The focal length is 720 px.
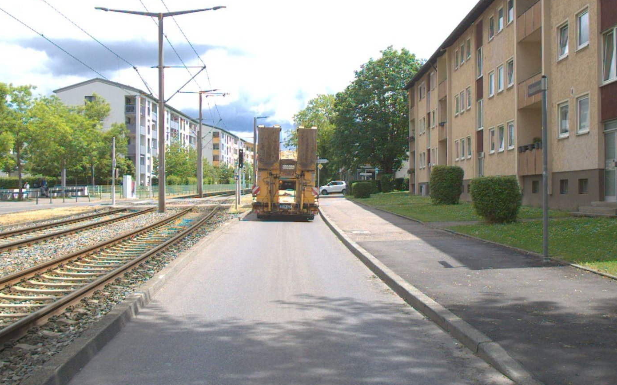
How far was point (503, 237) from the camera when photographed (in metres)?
15.8

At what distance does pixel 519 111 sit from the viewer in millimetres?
31375

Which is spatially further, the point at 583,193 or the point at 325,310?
the point at 583,193

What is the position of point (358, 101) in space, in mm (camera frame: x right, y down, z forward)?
(4998, -8728, 72244)

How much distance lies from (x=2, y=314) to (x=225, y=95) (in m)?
28.6

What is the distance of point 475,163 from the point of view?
4055cm

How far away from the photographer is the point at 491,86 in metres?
37.3

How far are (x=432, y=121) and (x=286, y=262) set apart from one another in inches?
1712

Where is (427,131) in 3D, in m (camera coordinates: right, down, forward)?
(9.54, -4.70, 57.91)

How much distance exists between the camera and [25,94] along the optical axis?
50403 mm

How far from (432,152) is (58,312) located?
159ft

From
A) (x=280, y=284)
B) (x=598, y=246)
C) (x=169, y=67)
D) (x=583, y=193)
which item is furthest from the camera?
(x=169, y=67)

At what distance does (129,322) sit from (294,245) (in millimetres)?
9966

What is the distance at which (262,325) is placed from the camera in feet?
24.3

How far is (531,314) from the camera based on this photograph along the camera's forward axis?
294 inches

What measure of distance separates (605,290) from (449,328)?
255 cm

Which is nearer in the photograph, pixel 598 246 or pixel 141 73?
pixel 598 246

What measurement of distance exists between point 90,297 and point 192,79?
28.0 m

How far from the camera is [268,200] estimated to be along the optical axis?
89.0ft

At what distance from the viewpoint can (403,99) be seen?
68147mm

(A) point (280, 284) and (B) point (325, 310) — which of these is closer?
(B) point (325, 310)

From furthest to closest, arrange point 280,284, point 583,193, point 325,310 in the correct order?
point 583,193, point 280,284, point 325,310

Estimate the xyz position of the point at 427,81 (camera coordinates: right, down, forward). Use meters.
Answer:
(9.58, -8.53, 57.81)
